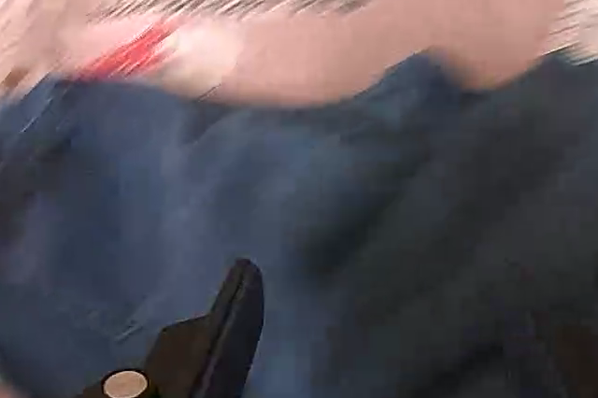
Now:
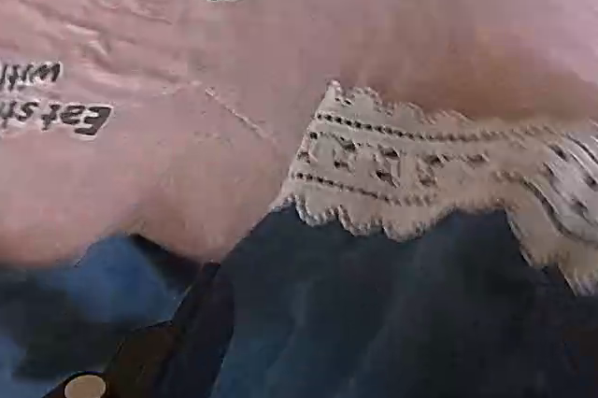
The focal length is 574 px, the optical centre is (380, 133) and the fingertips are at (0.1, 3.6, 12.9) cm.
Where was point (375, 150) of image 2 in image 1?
out of view
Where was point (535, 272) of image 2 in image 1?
out of view
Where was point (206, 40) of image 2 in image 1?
out of view
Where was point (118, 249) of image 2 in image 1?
[414, 75]
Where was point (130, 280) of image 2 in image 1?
[426, 103]
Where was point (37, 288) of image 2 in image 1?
[324, 112]
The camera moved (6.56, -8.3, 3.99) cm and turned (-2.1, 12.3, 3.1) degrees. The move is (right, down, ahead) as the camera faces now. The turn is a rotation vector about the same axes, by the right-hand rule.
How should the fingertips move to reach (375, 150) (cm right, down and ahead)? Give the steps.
In image 1: out of view, so can't triangulate
Depth by eye ≈ 25.8 cm
Right of the camera = (x - centre x) × depth / focal length = (375 - 380) × 25.8 / 574 = -0.2 cm
Down from the camera = (y - centre y) × depth / focal length = (150 - 133) × 25.8 / 574 = 0.8 cm
Offset = (right, down, depth) - fingertips = (-0.2, 0.8, 25.8) - (0.1, 3.6, 12.9) = (-0.3, -2.8, 12.9) cm
Is that point where the fingertips would close? no
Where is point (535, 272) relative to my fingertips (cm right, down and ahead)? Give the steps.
In image 1: out of view, so can't triangulate
Depth by eye ≈ 18.5 cm
Right of the camera ≈ 5.2 cm
Down from the camera ≈ 4.7 cm
Offset = (right, down, depth) - fingertips = (5.2, 4.7, 18.5) - (0.1, 3.6, 12.9) = (5.1, 1.1, 5.6) cm
Is that point where the fingertips would close? no
